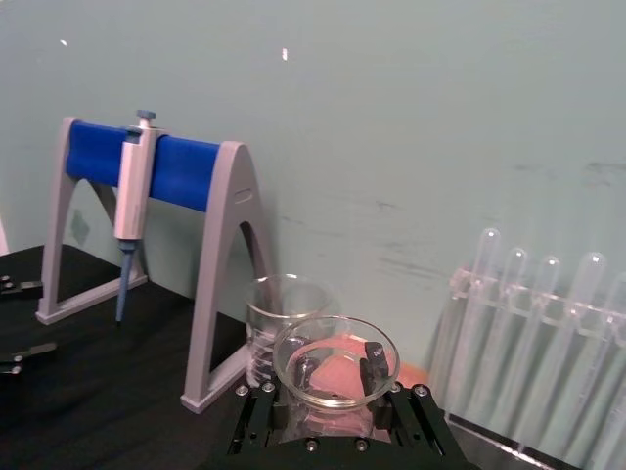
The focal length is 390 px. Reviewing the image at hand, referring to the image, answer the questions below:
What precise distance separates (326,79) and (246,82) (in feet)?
0.34

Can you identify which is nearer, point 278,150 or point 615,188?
point 615,188

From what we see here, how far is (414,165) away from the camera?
14.49 inches

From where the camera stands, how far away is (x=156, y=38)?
0.50 m

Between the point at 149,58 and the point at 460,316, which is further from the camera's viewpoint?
the point at 149,58

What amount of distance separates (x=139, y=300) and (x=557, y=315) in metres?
0.55

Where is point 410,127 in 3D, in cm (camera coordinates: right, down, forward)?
(9.3, -10.0, 36.0)

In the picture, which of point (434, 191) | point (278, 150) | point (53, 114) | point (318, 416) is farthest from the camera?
point (53, 114)

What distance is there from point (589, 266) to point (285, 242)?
0.31 m

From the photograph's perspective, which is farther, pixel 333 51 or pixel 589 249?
pixel 333 51

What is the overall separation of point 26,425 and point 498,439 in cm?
46.9

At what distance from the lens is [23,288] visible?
0.36m

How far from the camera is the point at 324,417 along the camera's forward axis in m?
0.13

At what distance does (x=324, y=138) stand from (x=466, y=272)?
19.6cm

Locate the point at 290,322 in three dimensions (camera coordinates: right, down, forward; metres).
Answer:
(-0.020, 0.086, 0.378)

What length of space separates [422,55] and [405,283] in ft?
0.73

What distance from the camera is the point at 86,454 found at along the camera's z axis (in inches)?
13.67

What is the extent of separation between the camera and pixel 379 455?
0.10 metres

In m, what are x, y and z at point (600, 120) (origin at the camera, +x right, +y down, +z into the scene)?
(0.216, -0.085, 0.285)

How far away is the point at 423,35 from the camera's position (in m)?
0.33

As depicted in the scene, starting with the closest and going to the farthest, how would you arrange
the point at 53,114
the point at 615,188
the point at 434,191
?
the point at 615,188 → the point at 434,191 → the point at 53,114

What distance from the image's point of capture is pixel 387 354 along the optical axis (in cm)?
15.1

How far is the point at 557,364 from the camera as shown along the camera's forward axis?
1.137 ft
